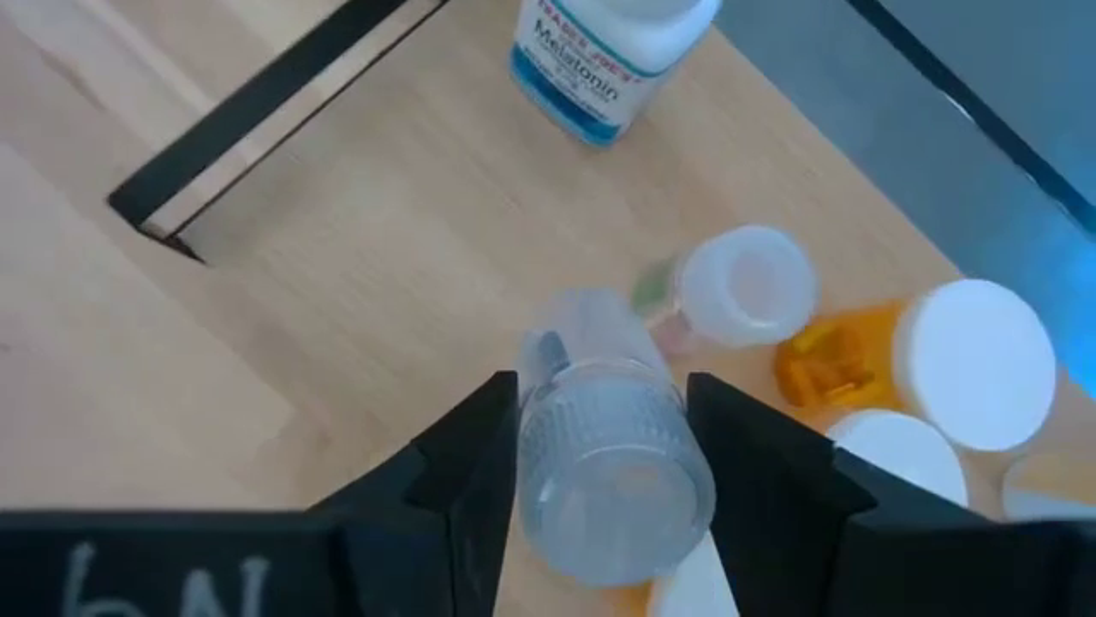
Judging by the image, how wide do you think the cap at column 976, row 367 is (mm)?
Just about 46mm.
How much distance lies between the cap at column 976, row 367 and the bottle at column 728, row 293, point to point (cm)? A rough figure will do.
Roughly 7cm in a straight line.
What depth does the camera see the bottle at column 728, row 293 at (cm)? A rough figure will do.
Estimated at 15cm.
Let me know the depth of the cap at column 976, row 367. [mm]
Maybe 144mm.
